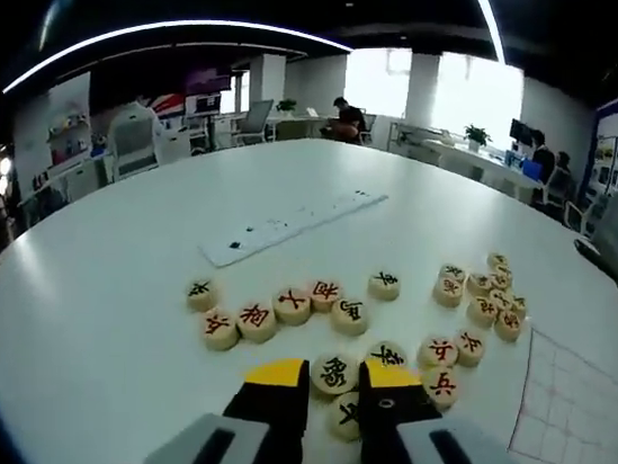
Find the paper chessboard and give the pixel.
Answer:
(573, 412)

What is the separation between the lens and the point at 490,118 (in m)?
2.955

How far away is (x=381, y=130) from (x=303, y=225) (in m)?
4.931

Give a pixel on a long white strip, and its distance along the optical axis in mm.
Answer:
[287, 226], 277 mm

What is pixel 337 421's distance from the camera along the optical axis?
0.288ft

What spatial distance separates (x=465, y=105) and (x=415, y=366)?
15.791 ft

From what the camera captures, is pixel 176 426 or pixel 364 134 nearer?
pixel 176 426

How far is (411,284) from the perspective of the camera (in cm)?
19.5

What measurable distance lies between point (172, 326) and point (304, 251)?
0.464 ft

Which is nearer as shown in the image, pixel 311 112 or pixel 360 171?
pixel 360 171

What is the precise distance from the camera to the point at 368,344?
0.465ft

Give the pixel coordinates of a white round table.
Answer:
[118, 333]

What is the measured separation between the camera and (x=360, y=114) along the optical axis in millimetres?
3461

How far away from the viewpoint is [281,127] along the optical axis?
13.213ft

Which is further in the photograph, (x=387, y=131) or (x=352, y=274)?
(x=387, y=131)

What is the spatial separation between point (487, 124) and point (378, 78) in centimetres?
246.8

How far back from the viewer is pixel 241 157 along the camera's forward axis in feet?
2.078

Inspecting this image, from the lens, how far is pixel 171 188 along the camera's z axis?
41.2cm

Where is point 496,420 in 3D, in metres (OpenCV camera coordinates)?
(0.115, 0.115, 0.075)

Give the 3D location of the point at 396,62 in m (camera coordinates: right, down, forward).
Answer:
(1.731, -3.630, 3.815)
